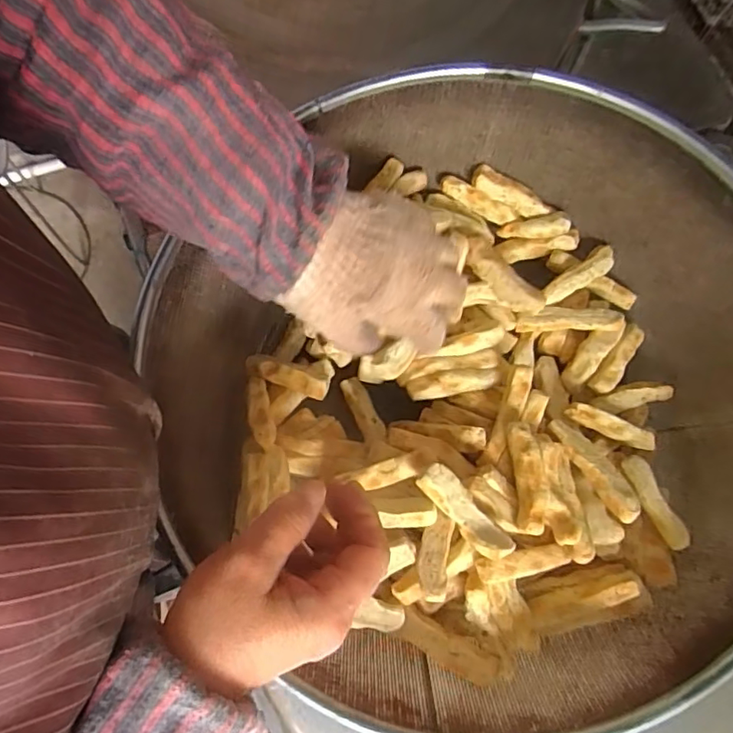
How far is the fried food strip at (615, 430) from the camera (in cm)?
41.6
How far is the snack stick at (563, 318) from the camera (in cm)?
44.3
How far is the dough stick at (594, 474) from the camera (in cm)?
39.0
